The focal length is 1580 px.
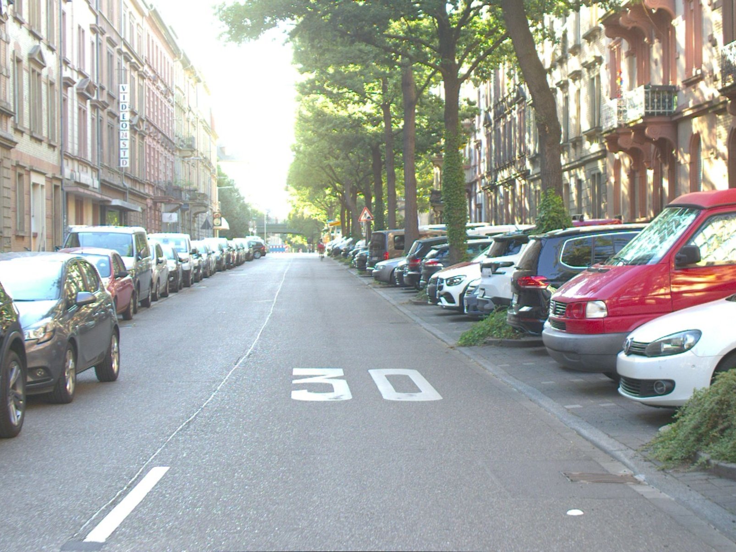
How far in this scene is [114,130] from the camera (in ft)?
240

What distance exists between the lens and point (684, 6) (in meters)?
44.4

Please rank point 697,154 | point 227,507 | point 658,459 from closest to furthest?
point 227,507
point 658,459
point 697,154

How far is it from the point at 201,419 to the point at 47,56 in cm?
4157

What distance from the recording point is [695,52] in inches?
1723

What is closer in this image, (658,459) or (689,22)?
(658,459)

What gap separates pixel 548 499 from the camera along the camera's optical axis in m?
9.69

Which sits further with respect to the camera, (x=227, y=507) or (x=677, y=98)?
(x=677, y=98)

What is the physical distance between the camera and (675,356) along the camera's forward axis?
12.8 meters

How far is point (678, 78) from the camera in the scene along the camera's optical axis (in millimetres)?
46669

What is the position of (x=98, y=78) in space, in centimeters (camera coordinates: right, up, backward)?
(-1125, 818, -6556)

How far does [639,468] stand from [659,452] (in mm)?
367

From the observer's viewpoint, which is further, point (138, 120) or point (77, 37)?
point (138, 120)

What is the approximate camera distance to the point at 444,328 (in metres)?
28.5

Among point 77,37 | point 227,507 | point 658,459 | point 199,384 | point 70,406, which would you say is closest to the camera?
point 227,507

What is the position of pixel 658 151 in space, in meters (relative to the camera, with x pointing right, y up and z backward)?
(8.90, 3.80, -48.38)

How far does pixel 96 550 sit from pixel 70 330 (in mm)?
7284

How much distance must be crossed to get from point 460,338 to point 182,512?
16.1 metres

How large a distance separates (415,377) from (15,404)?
22.1 feet

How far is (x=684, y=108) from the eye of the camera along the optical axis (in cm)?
4449

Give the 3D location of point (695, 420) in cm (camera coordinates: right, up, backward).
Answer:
(229, -100, -1107)

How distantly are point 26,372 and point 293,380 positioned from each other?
17.9 feet

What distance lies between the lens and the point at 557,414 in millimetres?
14444
